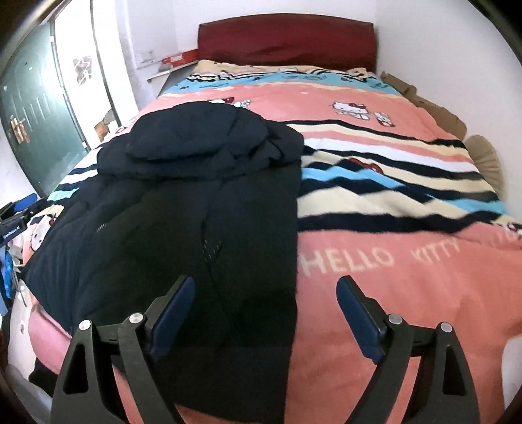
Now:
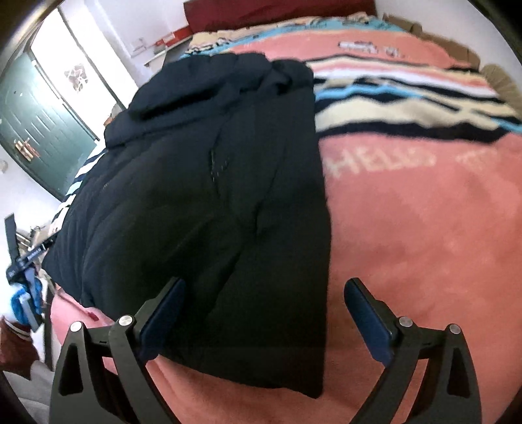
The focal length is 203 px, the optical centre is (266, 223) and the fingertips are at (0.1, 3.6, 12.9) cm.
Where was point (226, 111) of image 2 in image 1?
[219, 176]
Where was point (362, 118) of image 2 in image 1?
[340, 210]
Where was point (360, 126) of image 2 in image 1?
[336, 220]
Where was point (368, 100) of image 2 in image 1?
[348, 189]
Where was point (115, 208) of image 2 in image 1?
[112, 265]
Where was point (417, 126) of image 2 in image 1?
[389, 216]
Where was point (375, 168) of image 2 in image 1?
[339, 269]
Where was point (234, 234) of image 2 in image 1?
[222, 321]
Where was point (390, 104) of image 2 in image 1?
[367, 195]
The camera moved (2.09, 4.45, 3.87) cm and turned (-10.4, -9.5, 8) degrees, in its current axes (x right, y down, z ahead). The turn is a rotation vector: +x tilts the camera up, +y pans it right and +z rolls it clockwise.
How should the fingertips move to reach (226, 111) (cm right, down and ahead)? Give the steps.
Same point in image 1: (219, 176)
Lens distortion: too large to triangulate
Depth by eye ≈ 25.6 cm
Right of the camera ≈ -5.7 cm
Down from the camera ≈ -16.2 cm
From the fingertips = (right, down, depth) − fingertips = (-5.7, -16.2, 25.6) − (0.1, 3.6, 12.9) = (-5.8, -19.8, 12.7) cm
Is that point where the fingertips would close? no
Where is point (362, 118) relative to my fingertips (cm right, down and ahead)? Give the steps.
Same point in image 1: (340, 210)
Lens distortion: too large to triangulate
Depth by eye ≈ 19.7 cm
Right of the camera ≈ 11.4 cm
Down from the camera ≈ -12.5 cm
From the fingertips = (right, down, depth) − fingertips = (11.4, -12.5, 19.7) − (0.1, 3.6, 12.9) = (11.3, -16.1, 6.8) cm
Is that point where the fingertips would close? no
